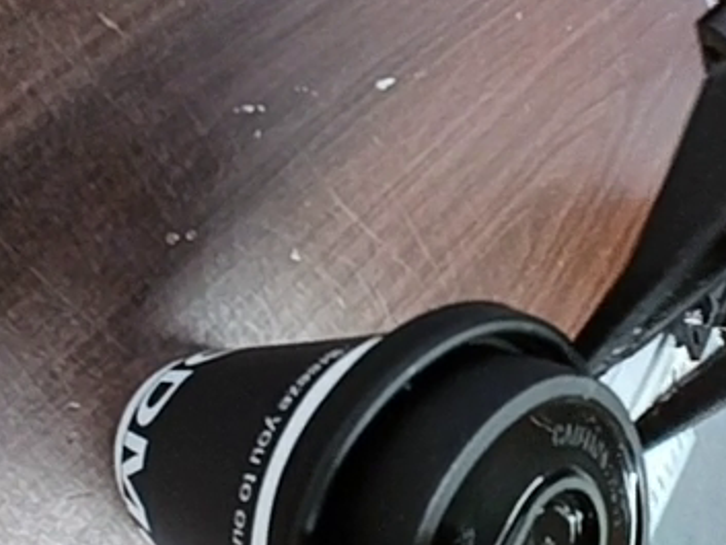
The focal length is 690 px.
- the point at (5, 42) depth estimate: 15.9cm
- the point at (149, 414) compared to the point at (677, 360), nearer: The point at (149, 414)
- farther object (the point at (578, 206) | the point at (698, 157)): The point at (578, 206)
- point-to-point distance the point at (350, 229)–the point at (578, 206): 14.3cm
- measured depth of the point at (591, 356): 13.7cm
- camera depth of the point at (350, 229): 23.4cm
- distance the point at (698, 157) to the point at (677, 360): 30.8cm
